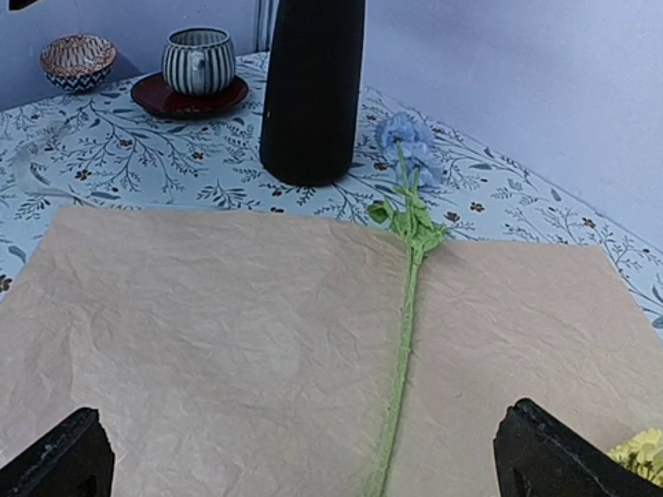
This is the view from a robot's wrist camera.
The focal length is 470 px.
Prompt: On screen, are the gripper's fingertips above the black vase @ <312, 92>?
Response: no

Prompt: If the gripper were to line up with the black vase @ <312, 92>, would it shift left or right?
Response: right

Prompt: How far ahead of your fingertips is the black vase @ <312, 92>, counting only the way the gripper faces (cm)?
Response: 35.1

